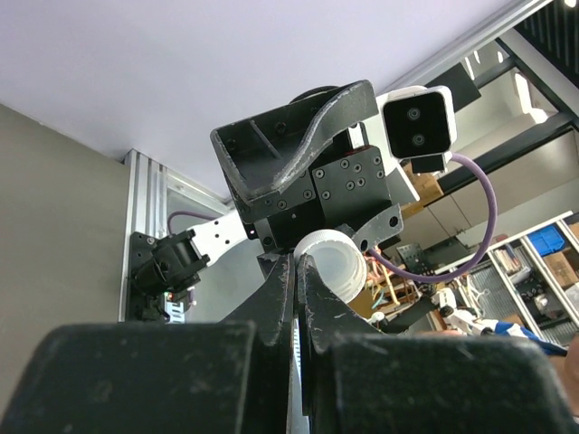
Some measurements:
What is the distance between the camera and point (486, 70)?
a: 370.3 centimetres b: 788.3 centimetres c: 81.7 centimetres d: 173.9 centimetres
-> a: 370.3 centimetres
What's the camera depth reading for point (502, 99)?
a: 172.2 centimetres b: 364.7 centimetres
-> b: 364.7 centimetres
Please identify which of point (313, 122) and point (431, 162) is nearest the camera.
a: point (313, 122) b: point (431, 162)
-> a: point (313, 122)
How far are point (431, 162) and point (468, 190) from each other?
a: 930.0 centimetres b: 1434.6 centimetres c: 602.9 centimetres d: 390.9 centimetres
-> d: 390.9 centimetres
Point (353, 223) and point (313, 122): distance?
a: 7.7 centimetres b: 12.1 centimetres
-> a: 7.7 centimetres
How long would a straight line from point (486, 70) to point (502, 99) be?
a: 35.0 centimetres b: 20.7 centimetres
-> a: 35.0 centimetres
Tell me the distance from the camera to point (331, 249).
a: 37.0 centimetres b: 23.6 centimetres c: 15.0 centimetres
-> c: 15.0 centimetres
